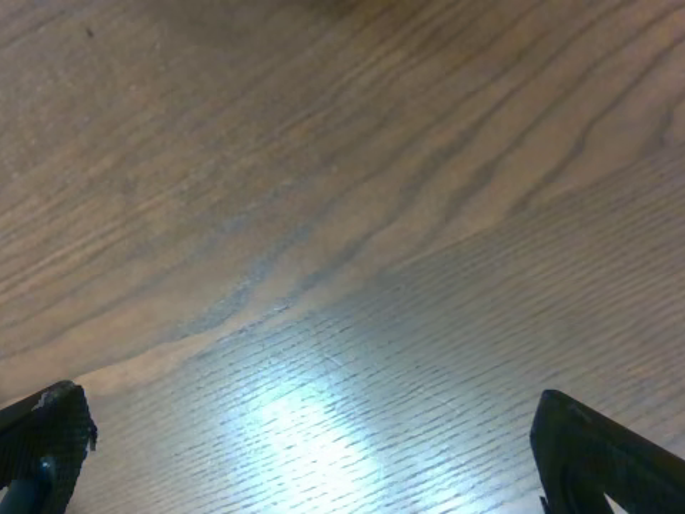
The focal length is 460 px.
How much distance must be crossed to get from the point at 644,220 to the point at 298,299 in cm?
17.7

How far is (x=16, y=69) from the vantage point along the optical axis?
0.732 feet

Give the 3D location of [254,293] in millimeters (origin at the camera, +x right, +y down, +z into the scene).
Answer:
(-47, 19, 246)

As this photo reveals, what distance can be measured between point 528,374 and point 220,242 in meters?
0.178

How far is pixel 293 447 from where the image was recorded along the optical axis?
0.859 feet

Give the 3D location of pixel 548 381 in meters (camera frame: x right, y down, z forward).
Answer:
(0.109, 0.067, 0.256)

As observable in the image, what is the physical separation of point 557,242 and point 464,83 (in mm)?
92

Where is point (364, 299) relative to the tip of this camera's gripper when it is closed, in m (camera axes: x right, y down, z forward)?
(0.019, -0.012, 0.152)

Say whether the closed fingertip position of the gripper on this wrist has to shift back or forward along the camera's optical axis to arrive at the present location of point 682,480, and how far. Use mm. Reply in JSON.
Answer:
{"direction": "back", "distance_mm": 30}

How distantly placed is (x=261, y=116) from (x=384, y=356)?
14.1 cm

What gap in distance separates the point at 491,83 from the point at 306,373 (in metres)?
0.175

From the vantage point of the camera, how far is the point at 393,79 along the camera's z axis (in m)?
0.227

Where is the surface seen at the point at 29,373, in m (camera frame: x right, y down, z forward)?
(-0.182, 0.068, 0.253)

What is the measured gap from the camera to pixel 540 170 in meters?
0.236

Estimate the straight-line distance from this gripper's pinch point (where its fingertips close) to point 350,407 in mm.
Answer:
171

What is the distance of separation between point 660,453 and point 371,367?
187 millimetres

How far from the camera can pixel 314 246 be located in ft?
0.792

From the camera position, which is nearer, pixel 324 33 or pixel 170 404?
pixel 324 33

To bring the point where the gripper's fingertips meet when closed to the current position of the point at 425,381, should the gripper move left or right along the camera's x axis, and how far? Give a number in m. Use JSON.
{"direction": "right", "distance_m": 0.053}

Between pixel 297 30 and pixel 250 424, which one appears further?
pixel 250 424

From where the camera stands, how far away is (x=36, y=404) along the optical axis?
0.080m

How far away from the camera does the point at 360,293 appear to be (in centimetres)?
24.6

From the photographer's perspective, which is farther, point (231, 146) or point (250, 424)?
point (250, 424)

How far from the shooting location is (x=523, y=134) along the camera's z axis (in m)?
0.232

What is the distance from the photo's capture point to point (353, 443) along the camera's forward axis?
10.30 inches
